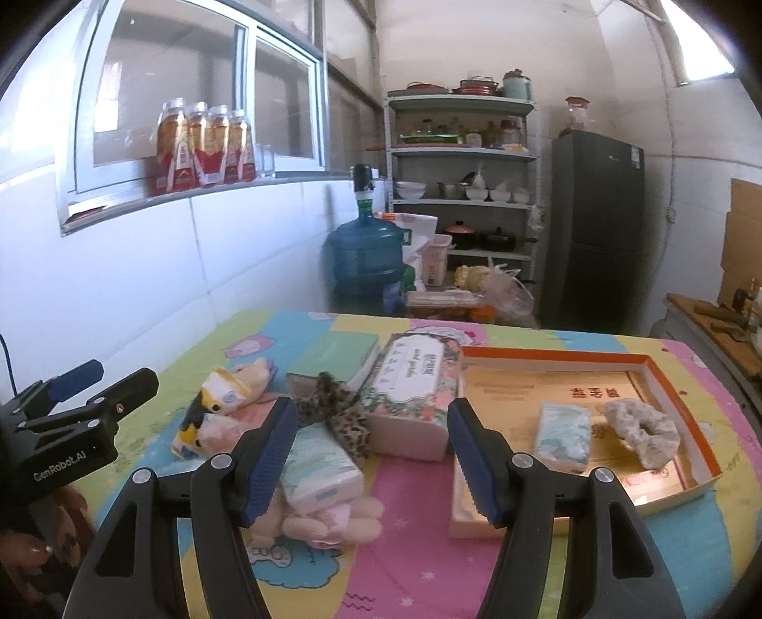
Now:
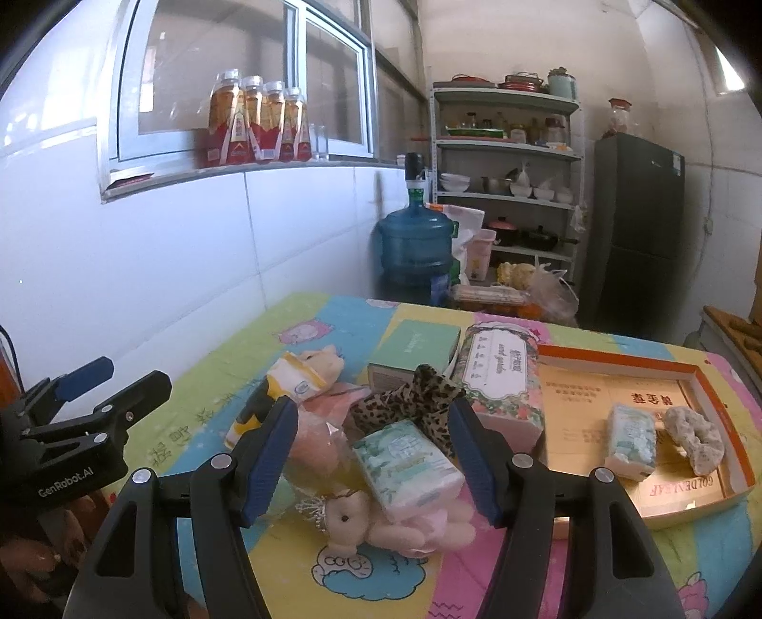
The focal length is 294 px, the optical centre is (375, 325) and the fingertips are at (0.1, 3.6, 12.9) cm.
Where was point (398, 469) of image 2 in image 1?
[300, 466]
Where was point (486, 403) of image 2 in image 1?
[390, 406]
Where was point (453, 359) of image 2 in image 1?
[365, 365]
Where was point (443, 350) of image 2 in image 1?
[354, 358]
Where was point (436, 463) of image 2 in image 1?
[335, 461]
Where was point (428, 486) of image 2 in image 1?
[325, 482]
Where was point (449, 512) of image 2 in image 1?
[353, 507]
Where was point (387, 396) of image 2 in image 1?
[301, 402]
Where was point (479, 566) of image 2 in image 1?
[390, 560]
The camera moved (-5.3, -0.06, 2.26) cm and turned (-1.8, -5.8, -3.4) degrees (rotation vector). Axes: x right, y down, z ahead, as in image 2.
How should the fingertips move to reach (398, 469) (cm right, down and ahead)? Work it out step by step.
Same point in image 1: (300, 466)
Lens distortion: too large to triangulate
Estimated depth ≈ 17.1 cm
Right of the camera ≈ 1.5 cm
Down from the camera ≈ 9.1 cm
Offset = (right, down, depth) - fingertips = (1.5, 9.1, 17.1) - (0.1, 3.6, 12.9) = (1.4, 5.5, 4.2) cm
Between the fingers? no
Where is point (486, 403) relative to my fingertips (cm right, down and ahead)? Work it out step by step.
Same point in image 1: (390, 406)
Lens distortion: too large to triangulate
Estimated depth ≈ 20.8 cm
Right of the camera ≈ 8.5 cm
Down from the camera ≈ 5.9 cm
Offset = (right, down, depth) - fingertips = (8.5, 5.9, 20.8) - (0.1, 3.6, 12.9) = (8.4, 2.3, 7.9) cm
Between the fingers? no
